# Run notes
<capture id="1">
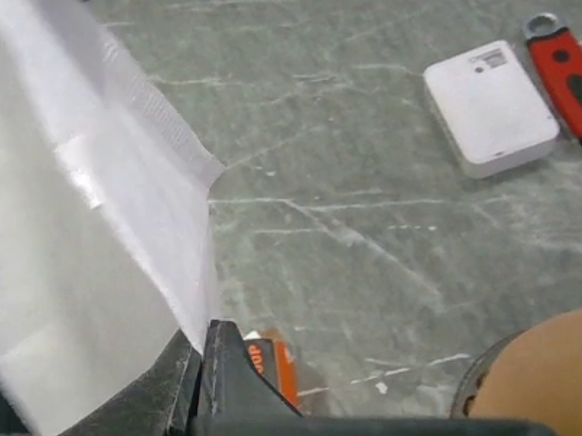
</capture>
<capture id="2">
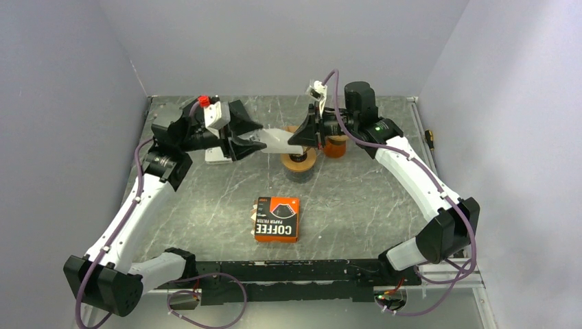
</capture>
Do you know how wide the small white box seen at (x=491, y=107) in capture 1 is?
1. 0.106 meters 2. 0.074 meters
2
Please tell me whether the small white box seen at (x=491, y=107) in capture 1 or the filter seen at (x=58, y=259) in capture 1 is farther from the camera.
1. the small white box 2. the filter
1
